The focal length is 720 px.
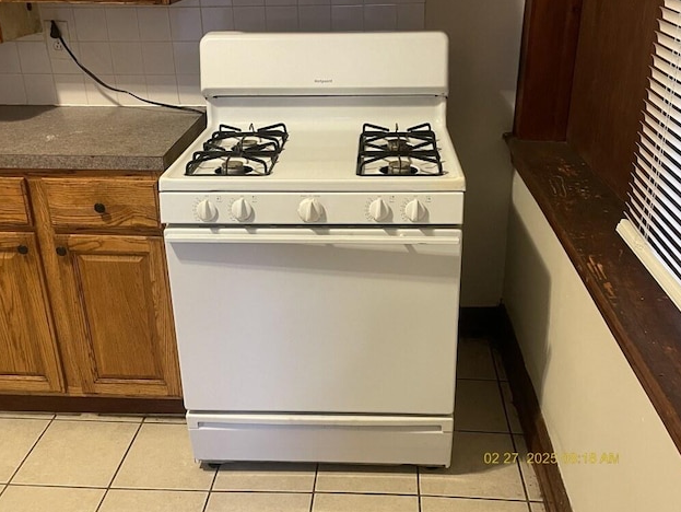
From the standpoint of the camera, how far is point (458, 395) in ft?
7.73

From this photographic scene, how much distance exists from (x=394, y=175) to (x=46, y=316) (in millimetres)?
1109

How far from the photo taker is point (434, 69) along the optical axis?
6.78 feet

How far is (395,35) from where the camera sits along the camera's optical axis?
2.07 m

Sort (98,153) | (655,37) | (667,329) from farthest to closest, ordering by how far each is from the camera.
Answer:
(98,153)
(655,37)
(667,329)

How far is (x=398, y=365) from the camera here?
6.07ft

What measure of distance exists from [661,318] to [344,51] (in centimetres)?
119

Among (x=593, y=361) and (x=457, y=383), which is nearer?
(x=593, y=361)

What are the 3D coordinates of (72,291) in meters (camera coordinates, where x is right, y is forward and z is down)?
(-0.76, 2.05, 0.10)

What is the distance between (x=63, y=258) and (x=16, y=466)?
24.7 inches

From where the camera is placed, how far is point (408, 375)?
6.10 ft

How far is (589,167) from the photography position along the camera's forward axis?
6.61ft

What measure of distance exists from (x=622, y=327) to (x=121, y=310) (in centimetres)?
136

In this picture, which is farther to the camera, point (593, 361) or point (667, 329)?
point (593, 361)

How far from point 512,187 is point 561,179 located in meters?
0.50

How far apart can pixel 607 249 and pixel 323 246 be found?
630 millimetres

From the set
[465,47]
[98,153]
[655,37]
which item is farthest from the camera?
[465,47]

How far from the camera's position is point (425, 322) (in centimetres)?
179

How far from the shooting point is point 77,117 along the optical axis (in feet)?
7.50

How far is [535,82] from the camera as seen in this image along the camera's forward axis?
7.23ft

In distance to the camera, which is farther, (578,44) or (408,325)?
(578,44)

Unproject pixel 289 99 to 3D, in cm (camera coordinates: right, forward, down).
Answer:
(-15, 212, -46)

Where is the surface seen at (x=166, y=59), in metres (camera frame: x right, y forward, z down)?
(-0.56, 2.34, -0.64)
